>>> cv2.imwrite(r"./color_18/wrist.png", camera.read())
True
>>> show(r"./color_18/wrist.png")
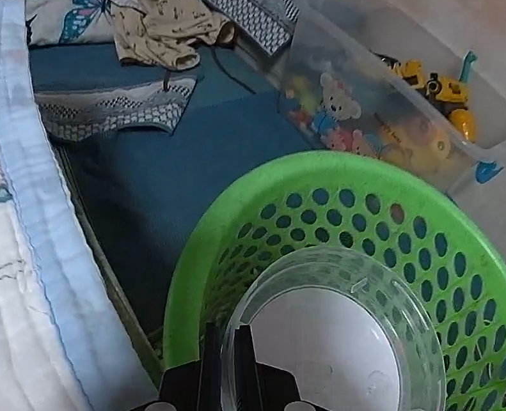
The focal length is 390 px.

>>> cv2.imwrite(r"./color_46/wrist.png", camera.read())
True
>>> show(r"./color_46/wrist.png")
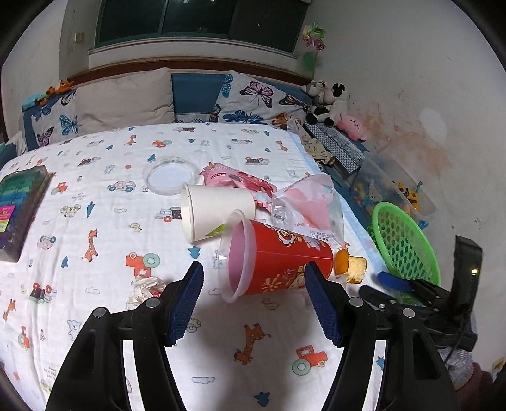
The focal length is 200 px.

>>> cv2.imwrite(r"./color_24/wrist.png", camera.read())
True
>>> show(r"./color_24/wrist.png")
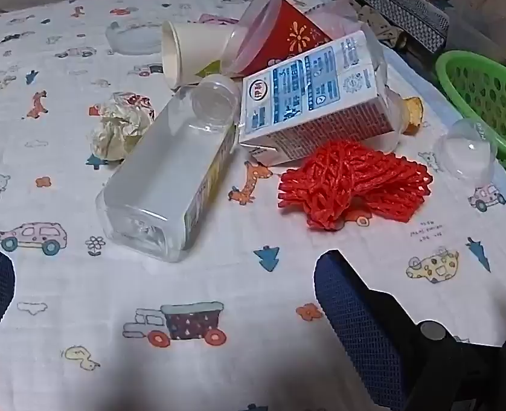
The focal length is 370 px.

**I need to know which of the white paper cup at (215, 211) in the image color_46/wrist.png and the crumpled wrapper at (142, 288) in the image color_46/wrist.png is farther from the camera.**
The white paper cup.

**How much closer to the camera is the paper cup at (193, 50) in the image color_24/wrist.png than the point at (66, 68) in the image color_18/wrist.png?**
42.1 cm.

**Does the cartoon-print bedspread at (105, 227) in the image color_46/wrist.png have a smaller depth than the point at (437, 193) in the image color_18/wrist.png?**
Yes.

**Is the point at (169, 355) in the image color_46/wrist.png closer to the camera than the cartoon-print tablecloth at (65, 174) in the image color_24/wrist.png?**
Yes.

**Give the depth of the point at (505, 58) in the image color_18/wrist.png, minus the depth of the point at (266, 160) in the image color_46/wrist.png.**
21.7 cm.

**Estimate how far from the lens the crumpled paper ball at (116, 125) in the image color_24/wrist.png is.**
24.8 cm.

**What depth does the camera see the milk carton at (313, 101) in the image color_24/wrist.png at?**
24.0 cm.

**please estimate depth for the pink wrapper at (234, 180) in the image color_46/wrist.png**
27.0 cm.

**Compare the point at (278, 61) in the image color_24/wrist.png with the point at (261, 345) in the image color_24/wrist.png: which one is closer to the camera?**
The point at (261, 345) in the image color_24/wrist.png.

